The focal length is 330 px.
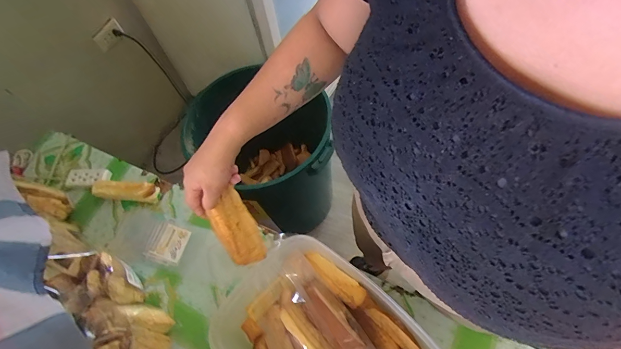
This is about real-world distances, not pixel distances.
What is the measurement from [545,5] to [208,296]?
686 mm

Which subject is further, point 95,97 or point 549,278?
point 95,97

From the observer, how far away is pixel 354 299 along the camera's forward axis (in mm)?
543

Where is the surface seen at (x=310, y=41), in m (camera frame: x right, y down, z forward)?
(0.000, -0.155, 0.388)

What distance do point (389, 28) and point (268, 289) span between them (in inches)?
20.17

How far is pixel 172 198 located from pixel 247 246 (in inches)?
14.13

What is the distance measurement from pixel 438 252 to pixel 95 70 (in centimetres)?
141.5

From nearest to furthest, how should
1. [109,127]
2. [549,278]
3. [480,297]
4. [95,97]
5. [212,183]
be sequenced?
[549,278], [480,297], [212,183], [95,97], [109,127]

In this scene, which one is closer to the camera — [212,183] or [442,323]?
[212,183]

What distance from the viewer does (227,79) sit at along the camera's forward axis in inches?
42.01

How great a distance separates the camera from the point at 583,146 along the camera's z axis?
14.7 centimetres

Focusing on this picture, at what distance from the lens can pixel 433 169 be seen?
0.206 metres

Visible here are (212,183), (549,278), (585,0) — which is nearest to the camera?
(585,0)

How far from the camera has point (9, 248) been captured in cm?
46.6

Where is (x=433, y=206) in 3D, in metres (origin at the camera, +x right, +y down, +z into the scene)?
(0.079, 0.020, 0.213)

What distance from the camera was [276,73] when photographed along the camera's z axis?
398 millimetres

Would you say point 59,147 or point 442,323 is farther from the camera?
point 59,147

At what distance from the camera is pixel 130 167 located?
82.1 centimetres

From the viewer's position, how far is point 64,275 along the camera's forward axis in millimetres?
574

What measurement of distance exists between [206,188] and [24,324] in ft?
0.912

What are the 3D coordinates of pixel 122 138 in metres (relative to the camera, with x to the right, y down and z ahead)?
(-0.943, -0.179, 1.674)

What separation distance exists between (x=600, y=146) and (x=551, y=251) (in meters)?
0.057

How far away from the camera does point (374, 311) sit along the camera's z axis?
54.3 cm
